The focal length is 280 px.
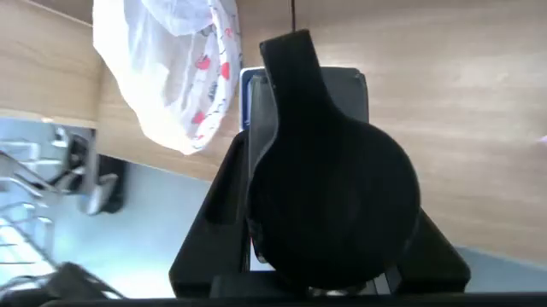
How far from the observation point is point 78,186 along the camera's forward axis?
1794 mm

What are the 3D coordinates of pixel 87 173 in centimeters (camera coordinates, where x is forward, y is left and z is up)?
(174.4, 115.8, -13.8)

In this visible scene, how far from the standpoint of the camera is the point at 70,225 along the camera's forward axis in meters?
2.297

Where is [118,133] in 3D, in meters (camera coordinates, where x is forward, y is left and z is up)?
(0.671, 0.370, 0.044)

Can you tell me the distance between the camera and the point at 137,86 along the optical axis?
0.461 metres

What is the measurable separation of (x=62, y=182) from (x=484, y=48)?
7.039 feet

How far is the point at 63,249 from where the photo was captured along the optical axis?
2.331 meters

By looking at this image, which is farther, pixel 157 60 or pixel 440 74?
pixel 157 60

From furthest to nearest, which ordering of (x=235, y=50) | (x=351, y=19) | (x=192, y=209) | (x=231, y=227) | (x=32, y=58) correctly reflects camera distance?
1. (x=192, y=209)
2. (x=32, y=58)
3. (x=235, y=50)
4. (x=351, y=19)
5. (x=231, y=227)

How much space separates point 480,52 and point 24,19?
845 millimetres

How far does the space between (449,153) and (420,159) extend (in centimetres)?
2.7

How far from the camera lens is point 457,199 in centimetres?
28.3

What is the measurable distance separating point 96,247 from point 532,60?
97.65 inches

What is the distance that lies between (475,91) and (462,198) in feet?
0.356

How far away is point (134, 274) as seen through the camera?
1.758 meters

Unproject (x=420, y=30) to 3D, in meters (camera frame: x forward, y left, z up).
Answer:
(0.311, -0.165, 0.136)

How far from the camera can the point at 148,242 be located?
67.27 inches

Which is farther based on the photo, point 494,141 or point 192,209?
point 192,209

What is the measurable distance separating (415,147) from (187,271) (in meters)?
0.299

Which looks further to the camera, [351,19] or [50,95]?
[50,95]

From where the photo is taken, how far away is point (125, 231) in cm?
185.0

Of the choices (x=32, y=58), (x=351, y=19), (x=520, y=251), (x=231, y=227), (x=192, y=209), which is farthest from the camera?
(x=192, y=209)

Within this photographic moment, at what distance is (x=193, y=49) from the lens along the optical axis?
0.547m
